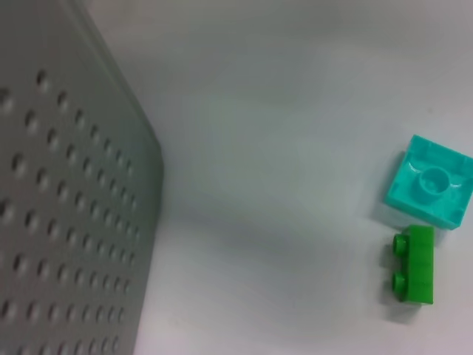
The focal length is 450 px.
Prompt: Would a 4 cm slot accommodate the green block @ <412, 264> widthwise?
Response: yes

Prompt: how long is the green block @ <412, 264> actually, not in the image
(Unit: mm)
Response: 32 mm

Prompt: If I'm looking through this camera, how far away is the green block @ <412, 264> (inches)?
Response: 7.3 in

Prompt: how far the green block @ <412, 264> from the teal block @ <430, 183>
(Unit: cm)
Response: 3.9 cm

